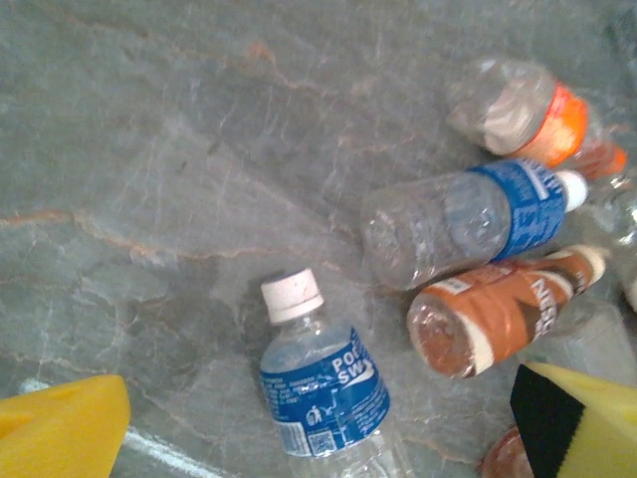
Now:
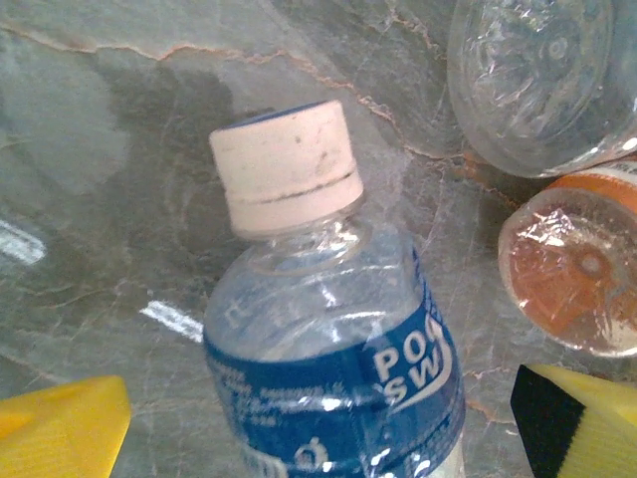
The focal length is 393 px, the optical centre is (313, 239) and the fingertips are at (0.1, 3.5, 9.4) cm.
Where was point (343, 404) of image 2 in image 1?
[323, 385]
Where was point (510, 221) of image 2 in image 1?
[409, 315]
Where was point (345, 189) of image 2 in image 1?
[315, 301]
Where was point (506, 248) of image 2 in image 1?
[413, 329]
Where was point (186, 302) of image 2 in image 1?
[243, 372]
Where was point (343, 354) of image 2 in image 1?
[321, 361]
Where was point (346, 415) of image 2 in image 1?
[325, 391]
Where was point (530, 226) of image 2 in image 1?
[418, 316]
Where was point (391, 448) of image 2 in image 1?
[347, 407]
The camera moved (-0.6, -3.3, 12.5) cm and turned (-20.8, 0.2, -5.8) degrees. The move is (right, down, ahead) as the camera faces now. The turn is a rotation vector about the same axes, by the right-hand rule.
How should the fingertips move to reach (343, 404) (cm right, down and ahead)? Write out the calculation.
In image 1: (323, 385)
Lens distortion: small
Without the rotation = (323, 385) rotated by (20.8, -0.2, 5.8) degrees = (314, 237)
Parallax in y = 237 − 404 = -167 px
Pixels from centre = 237 − 239 = -2 px
Depth = (focal length × move down − pixels from centre × move ahead) ÷ parallax = (393 × (-3.3) − (-2) × 12.5) ÷ (-167) = (-1296.9 − (-25)) ÷ (-167) = -1271.9 ÷ (-167) = 7.6 cm
Right of the camera = (x − centre x) × depth ÷ focal length = (343 − 313) × 7.6 ÷ 393 = 0.6 cm
Down from the camera = (y − centre y) × depth ÷ focal length = (404 − 239) × 7.6 ÷ 393 = 3.2 cm
From the fingertips = (right, down, depth) − fingertips = (0.6, 3.2, 7.6) − (0.1, 3.5, 9.4) = (0.5, -0.3, -1.8) cm
Is that point where the fingertips would close? yes
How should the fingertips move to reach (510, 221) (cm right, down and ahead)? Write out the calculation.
In image 1: (409, 315)
Lens distortion: small
Without the rotation = (409, 315) rotated by (20.8, -0.2, 5.8) degrees = (406, 180)
Parallax in x = 406 − 510 = -104 px
Pixels from centre = 406 − 313 = 93 px
Depth = (focal length × move right − pixels from centre × move ahead) ÷ parallax = (393 × (-0.6) − 93 × 12.5) ÷ (-104) = (-235.8 − 1162.5) ÷ (-104) = -1398.3 ÷ (-104) = 13.4 cm
Right of the camera = (x − centre x) × depth ÷ focal length = (510 − 313) × 13.4 ÷ 393 = 6.7 cm
Down from the camera = (y − centre y) × depth ÷ focal length = (221 − 239) × 13.4 ÷ 393 = -0.6 cm
From the fingertips = (right, down, depth) − fingertips = (6.7, -0.6, 13.4) − (0.1, 3.5, 9.4) = (6.6, -4.1, 4.0) cm
Is that point where the fingertips would close? no
